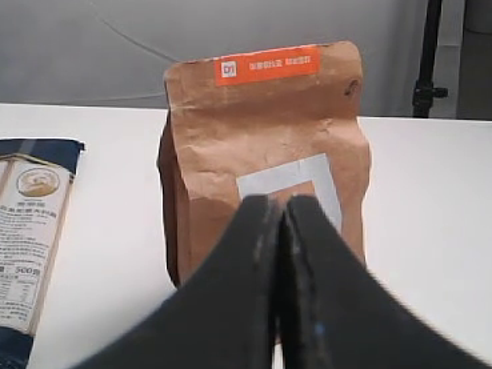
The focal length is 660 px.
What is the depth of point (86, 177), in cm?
55.3
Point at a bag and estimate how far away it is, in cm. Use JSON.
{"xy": [262, 123], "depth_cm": 35.9}
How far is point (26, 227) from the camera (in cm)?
45.2
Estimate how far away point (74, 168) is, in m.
0.537
